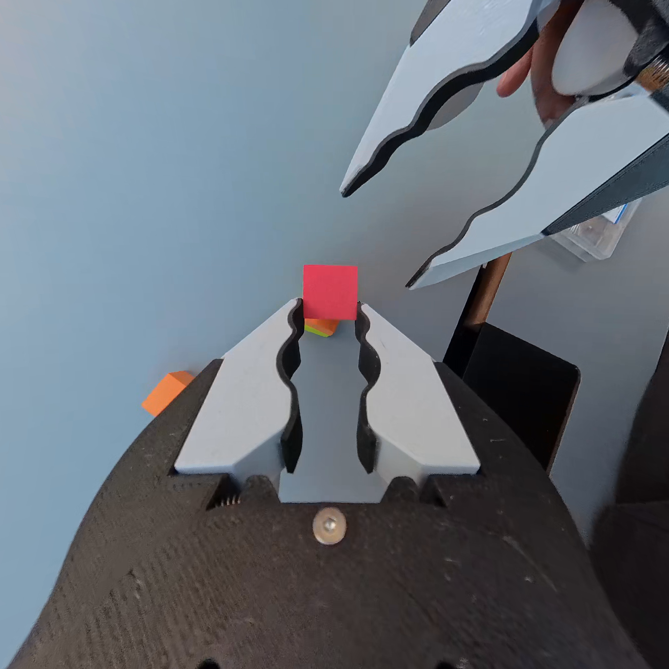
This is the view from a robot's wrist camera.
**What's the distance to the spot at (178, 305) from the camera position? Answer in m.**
0.201 meters

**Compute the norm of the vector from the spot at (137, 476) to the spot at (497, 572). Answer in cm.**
7.1 centimeters

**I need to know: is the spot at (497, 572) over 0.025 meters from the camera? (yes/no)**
Yes

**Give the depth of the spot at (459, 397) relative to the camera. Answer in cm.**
8.2 centimeters

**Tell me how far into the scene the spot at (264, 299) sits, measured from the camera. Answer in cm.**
20.9 centimeters

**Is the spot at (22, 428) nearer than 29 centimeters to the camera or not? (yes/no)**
Yes

